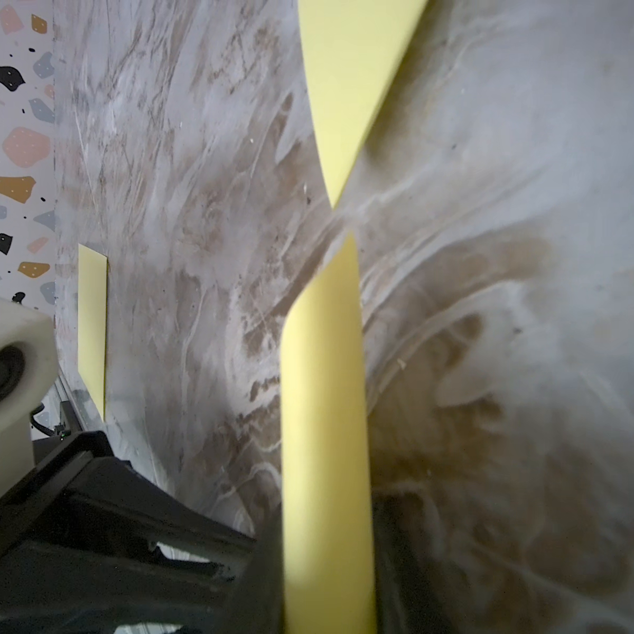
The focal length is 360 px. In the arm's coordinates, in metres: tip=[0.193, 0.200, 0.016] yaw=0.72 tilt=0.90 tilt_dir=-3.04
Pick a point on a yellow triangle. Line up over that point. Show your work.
Yellow triangle: pixel (356, 34)
Where the gripper would land: (359, 505)
Offset right in the image ≈ 0.016 m
Offset up in the image ≈ 0.109 m
Image right, in the arm's axes = (cos(yaw), sin(yaw)) = (cos(0.72), sin(0.72)) = (0.752, 0.659)
Image up, in the arm's axes = (-sin(yaw), cos(yaw)) = (-0.659, 0.752)
Move = offset right × image right + offset up × image up = 0.016 × (0.752, 0.659) + 0.109 × (-0.659, 0.752) = (-0.060, 0.093) m
Target = tip + move = (0.193, 0.200) + (-0.060, 0.093) = (0.133, 0.293) m
Distance to move = √((-0.060)² + 0.093²) = 0.111 m
Lined up before moving (within 0.02 m)? 0.111 ≥ 0.02, so no
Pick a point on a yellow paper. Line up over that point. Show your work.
Yellow paper: pixel (92, 278)
Where the gripper would land: (359, 505)
Offset right in the image ≈ -0.360 m
Offset up in the image ≈ 0.086 m
Image right, in the arm's axes = (cos(yaw), sin(yaw)) = (cos(0.72), sin(0.72)) = (0.752, 0.659)
Image up, in the arm's axes = (-sin(yaw), cos(yaw)) = (-0.659, 0.752)
Move = offset right × image right + offset up × image up = -0.360 × (0.752, 0.659) + 0.086 × (-0.659, 0.752) = (-0.327, -0.173) m
Target = tip + move = (0.193, 0.200) + (-0.327, -0.173) = (-0.134, 0.027) m
Distance to move = √((-0.327)² + (-0.173)²) = 0.370 m
Lined up before moving (within 0.02 m)? 0.370 ≥ 0.02, so no
